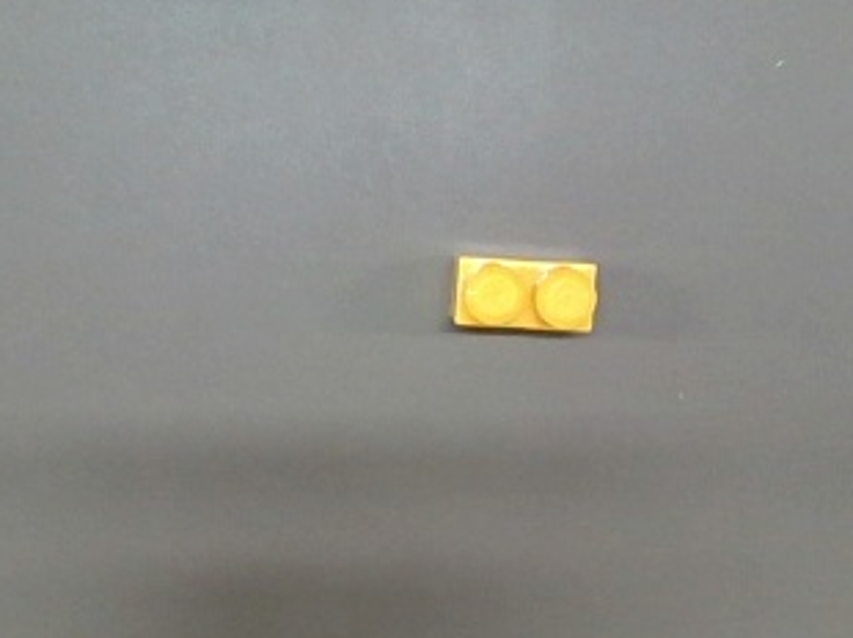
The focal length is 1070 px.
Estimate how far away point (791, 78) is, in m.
0.507
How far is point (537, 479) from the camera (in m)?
0.527
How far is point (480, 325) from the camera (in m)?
0.517
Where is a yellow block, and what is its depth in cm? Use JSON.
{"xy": [499, 292], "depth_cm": 47.1}
